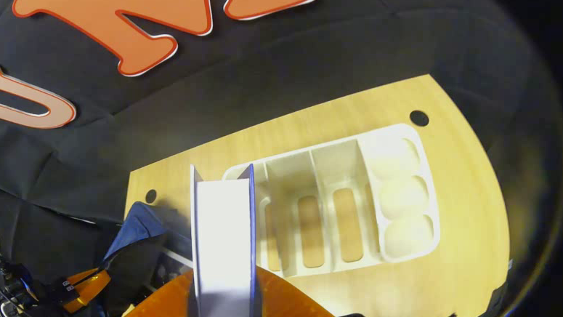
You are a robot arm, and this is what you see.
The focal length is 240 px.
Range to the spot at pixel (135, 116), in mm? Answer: 474 mm
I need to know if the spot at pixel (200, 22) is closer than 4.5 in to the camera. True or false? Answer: false
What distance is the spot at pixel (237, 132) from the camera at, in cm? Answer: 70.3 cm
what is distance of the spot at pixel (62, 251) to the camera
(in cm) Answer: 54.1 cm
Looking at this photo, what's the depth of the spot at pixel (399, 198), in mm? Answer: 339 mm
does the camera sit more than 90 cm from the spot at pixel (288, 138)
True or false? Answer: false
